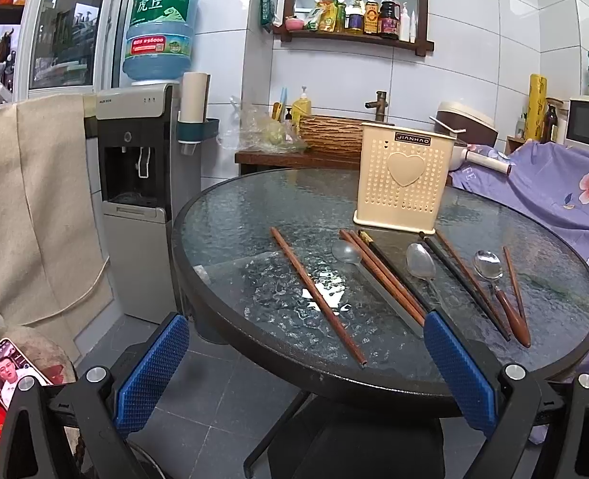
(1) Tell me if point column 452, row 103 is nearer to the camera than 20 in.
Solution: No
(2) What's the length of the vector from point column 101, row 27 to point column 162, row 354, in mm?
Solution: Just about 1242 mm.
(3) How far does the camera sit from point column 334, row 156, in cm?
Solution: Close to 102.7 cm.
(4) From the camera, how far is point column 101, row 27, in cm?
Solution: Roughly 70.0 cm.
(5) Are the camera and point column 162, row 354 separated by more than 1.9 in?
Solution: Yes
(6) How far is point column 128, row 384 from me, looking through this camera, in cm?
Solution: It's roughly 6.5 cm from the lens.
